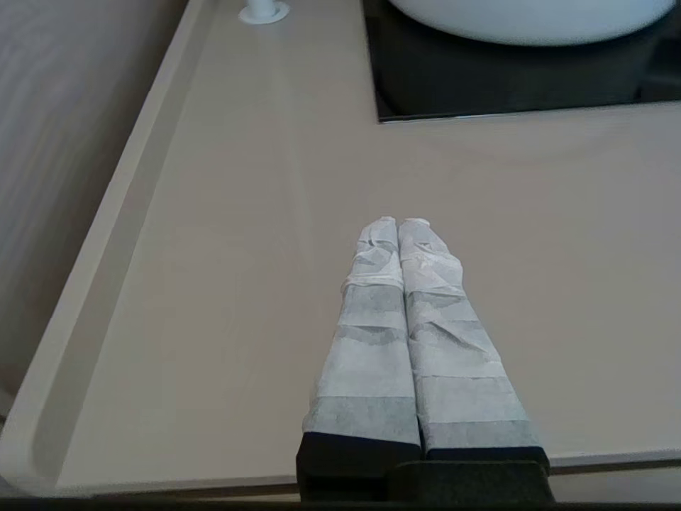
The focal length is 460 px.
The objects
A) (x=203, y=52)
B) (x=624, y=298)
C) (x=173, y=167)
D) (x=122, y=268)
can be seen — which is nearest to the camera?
(x=624, y=298)

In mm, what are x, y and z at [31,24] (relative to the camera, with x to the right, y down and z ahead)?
(-212, -158, 324)

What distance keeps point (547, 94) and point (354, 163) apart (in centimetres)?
18.3

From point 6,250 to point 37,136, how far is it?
0.276ft

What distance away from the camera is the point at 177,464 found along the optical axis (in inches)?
8.90

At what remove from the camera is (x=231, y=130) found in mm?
392

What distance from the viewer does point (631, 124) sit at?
1.167ft

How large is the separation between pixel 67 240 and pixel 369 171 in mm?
226

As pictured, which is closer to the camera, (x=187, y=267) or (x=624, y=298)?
(x=624, y=298)

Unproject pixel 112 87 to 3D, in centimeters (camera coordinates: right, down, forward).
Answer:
(-19.8, -14.6, 40.7)

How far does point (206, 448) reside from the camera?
0.751 ft

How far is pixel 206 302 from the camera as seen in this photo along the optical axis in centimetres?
28.4

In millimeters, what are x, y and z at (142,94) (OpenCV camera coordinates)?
(-191, -155, 452)

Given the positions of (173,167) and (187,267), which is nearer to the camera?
(187,267)

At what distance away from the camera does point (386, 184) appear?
1.099 feet

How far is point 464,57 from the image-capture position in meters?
0.433

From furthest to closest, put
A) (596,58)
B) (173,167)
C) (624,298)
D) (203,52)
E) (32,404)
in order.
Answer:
(203,52), (596,58), (173,167), (624,298), (32,404)

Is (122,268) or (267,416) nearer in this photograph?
(267,416)

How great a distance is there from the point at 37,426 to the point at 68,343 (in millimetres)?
44

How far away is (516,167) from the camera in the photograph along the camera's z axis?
0.336 meters

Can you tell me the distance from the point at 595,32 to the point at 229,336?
1.358ft

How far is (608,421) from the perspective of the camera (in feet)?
0.722

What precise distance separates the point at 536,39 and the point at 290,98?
0.766ft
